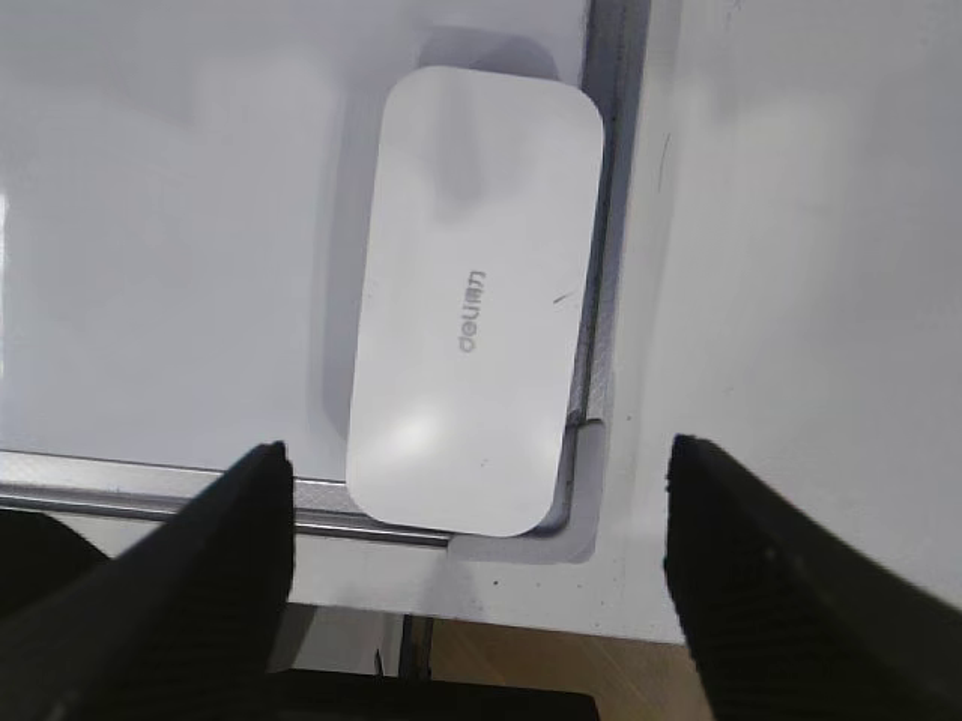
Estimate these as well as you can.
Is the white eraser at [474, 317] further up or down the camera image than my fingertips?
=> up
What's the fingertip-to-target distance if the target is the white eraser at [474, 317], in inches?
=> roughly 4 inches
